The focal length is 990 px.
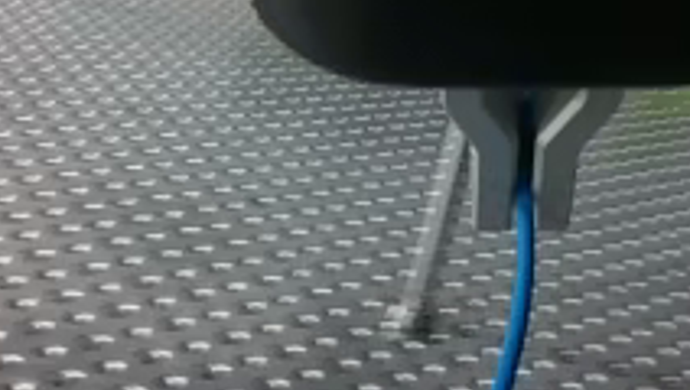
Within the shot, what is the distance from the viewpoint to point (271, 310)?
1.206ft

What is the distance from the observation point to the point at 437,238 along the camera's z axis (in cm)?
36.0

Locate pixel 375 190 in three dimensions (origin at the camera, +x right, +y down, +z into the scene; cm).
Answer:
(1.5, -0.2, 46.9)

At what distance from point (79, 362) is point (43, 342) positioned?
0.01m

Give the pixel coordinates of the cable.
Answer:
[509,352]

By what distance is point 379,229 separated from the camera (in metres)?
0.43

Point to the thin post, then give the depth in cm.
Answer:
(434, 229), 35.8 cm

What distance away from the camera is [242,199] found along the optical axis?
0.44 m

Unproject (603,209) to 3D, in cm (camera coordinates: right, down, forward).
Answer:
(13.1, 0.8, 49.4)

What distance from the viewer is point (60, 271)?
1.206ft

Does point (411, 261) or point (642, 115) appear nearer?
point (411, 261)

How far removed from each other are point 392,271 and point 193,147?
0.12m

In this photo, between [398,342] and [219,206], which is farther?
[219,206]

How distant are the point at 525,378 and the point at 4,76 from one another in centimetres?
30.6

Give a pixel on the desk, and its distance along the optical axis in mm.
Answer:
(73, 242), 386 mm

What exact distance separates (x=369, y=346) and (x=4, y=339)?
4.72 inches

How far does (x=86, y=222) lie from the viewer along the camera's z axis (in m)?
0.40

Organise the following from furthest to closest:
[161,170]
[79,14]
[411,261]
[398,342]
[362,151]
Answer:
[79,14] > [362,151] > [161,170] > [411,261] > [398,342]

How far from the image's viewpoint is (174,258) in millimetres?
388

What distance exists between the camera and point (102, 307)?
0.35m
